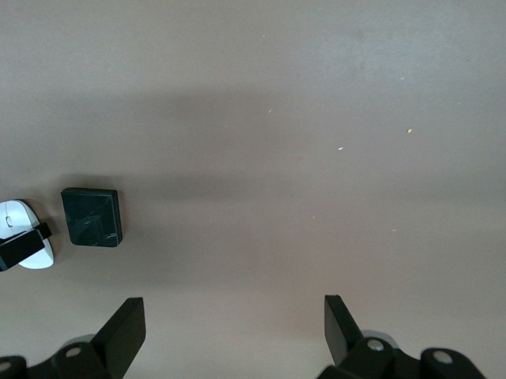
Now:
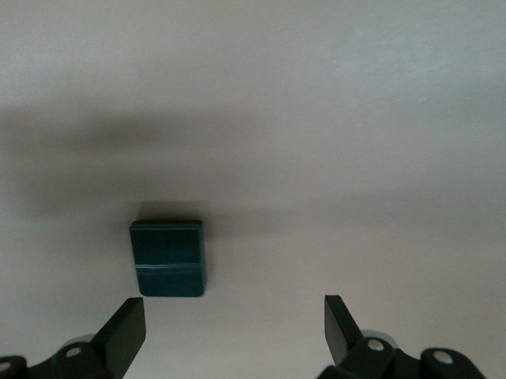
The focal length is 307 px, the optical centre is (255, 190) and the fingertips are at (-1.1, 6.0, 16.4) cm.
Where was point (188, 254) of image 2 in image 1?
[105, 214]
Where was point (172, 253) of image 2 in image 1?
[94, 213]
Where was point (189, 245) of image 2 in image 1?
[106, 207]
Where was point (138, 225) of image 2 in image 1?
[68, 190]
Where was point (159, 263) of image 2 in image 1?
[85, 220]
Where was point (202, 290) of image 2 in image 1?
[116, 242]
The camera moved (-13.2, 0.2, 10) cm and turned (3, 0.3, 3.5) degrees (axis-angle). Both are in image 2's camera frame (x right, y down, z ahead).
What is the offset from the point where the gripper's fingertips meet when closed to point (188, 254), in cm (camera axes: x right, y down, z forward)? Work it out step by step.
Same point in image 1: (105, 214)
Lens distortion: small
Without the rotation = (105, 214) rotated by (-3, -0.3, -3.5) degrees = (104, 240)
Disparity in x = 104 - 188 = -84 px
Pixels from centre = 104 - 255 = -151 px
Depth = (focal length · move right - pixels from centre · move ahead) / disparity = (307 · (-13.2) - (-151) · 10) / (-84) = (-4052.4 - (-1510)) / (-84) = -2542.4 / (-84) = 30.3 cm
Right of the camera = (x - centre x) · depth / focal length = (188 - 255) · 30.3 / 307 = -6.6 cm
Down from the camera = (y - centre y) · depth / focal length = (254 - 190) · 30.3 / 307 = 6.3 cm
Offset = (right, down, depth) - fingertips = (-6.6, 6.3, 30.3) - (-1.1, 6.0, 16.4) = (-5.5, 0.3, 13.9) cm
Between the fingers? no
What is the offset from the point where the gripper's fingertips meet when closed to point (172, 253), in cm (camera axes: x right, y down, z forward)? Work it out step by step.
Same point in image 1: (94, 213)
Lens distortion: small
Without the rotation = (94, 213) rotated by (-3, -0.3, -3.5) degrees = (93, 239)
Disparity in x = 93 - 172 = -79 px
Pixels from centre = 93 - 255 = -162 px
Depth = (focal length · move right - pixels from centre · move ahead) / disparity = (307 · (-13.2) - (-162) · 10) / (-79) = (-4052.4 - (-1620)) / (-79) = -2432.4 / (-79) = 30.8 cm
Right of the camera = (x - centre x) · depth / focal length = (172 - 255) · 30.8 / 307 = -8.3 cm
Down from the camera = (y - centre y) · depth / focal length = (253 - 190) · 30.8 / 307 = 6.3 cm
Offset = (right, down, depth) - fingertips = (-8.3, 6.3, 30.8) - (-1.1, 6.0, 16.4) = (-7.2, 0.3, 14.4) cm
Between the fingers? no
